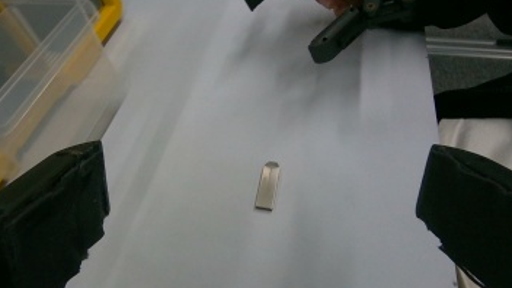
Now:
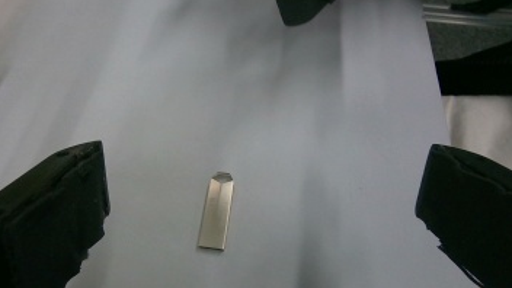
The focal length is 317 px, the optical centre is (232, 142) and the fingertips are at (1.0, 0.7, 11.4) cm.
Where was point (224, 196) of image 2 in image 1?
[273, 176]
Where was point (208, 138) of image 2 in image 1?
[262, 140]
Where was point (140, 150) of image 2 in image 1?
[215, 147]
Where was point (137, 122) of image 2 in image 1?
[213, 129]
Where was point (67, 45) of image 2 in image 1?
[166, 77]
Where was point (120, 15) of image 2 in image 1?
[200, 56]
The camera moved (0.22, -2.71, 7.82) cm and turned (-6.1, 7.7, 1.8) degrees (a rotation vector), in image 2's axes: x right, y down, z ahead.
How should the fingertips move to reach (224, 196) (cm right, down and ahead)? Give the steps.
Match in image 1: (273, 176)
Lens distortion: small
With the camera's turn undone = (273, 176) rotated by (6.1, -7.7, -1.8) degrees = (231, 141)
Shift in y = 141 - 196 = -55 px
Pixels from centre = 141 - 142 = -1 px
Depth = (focal length · move down - pixels from centre · move ahead) / shift = (317 · (-2.71) - (-1) · 7.82) / (-55) = (-859.07 - (-7.82)) / (-55) = -851.25 / (-55) = 15.5 cm
Right of the camera = (x - centre x) · depth / focal length = (224 - 232) · 15.5 / 317 = -0.4 cm
Down from the camera = (y - centre y) · depth / focal length = (196 - 142) · 15.5 / 317 = 2.6 cm
From the fingertips = (right, down, depth) - fingertips = (-0.4, 2.6, 15.5) - (1.0, 0.7, 11.4) = (-1.4, 1.9, 4.1) cm
Between the fingers? no
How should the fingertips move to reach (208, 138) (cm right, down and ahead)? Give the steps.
Match in image 1: (262, 140)
Lens distortion: small
With the camera's turn undone = (262, 140) rotated by (6.1, -7.7, -1.8) degrees = (219, 106)
Shift in y = 106 - 138 = -32 px
Pixels from centre = 106 - 142 = -36 px
Depth = (focal length · move down - pixels from centre · move ahead) / shift = (317 · (-2.71) - (-36) · 7.82) / (-32) = (-859.07 - (-281.52)) / (-32) = -577.55 / (-32) = 18.0 cm
Right of the camera = (x - centre x) · depth / focal length = (208 - 232) · 18.0 / 317 = -1.4 cm
Down from the camera = (y - centre y) · depth / focal length = (138 - 142) · 18.0 / 317 = -0.2 cm
From the fingertips = (right, down, depth) - fingertips = (-1.4, -0.2, 18.0) - (1.0, 0.7, 11.4) = (-2.4, -0.9, 6.6) cm
Between the fingers? no
